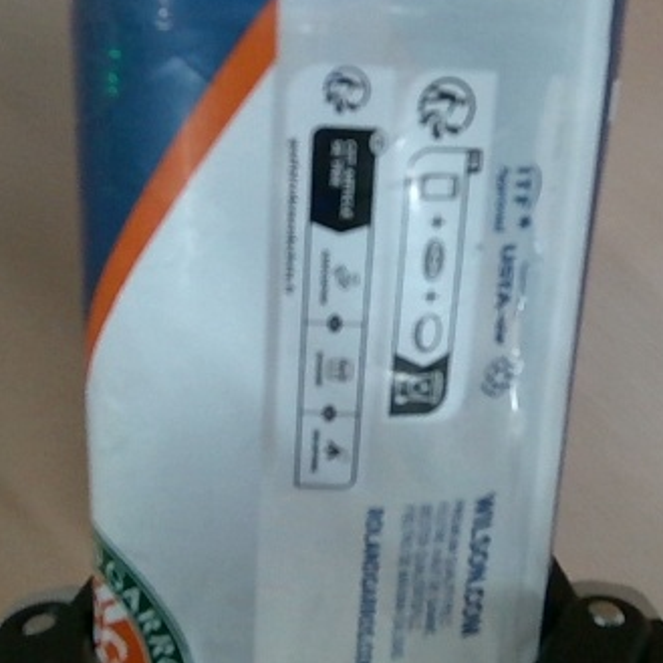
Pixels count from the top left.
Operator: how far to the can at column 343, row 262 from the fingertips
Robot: 96 millimetres
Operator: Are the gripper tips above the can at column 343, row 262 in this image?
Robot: no
